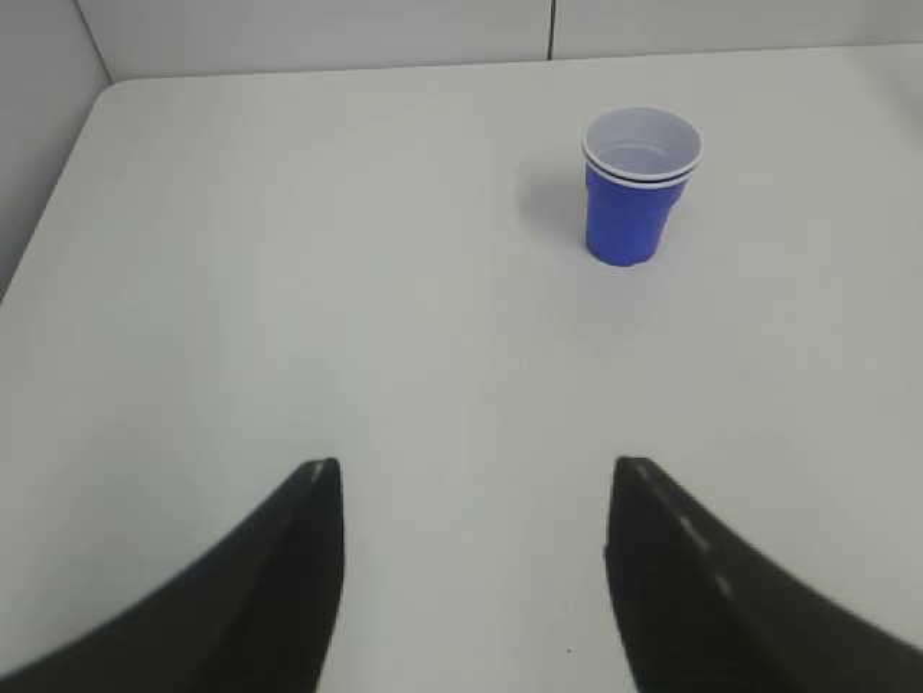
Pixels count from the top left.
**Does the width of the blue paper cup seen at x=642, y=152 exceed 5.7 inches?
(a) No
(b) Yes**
(a) No

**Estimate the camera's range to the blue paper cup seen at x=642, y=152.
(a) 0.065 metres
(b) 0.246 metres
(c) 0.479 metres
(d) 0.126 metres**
(c) 0.479 metres

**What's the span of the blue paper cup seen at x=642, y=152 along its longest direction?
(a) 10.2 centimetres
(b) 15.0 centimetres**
(a) 10.2 centimetres

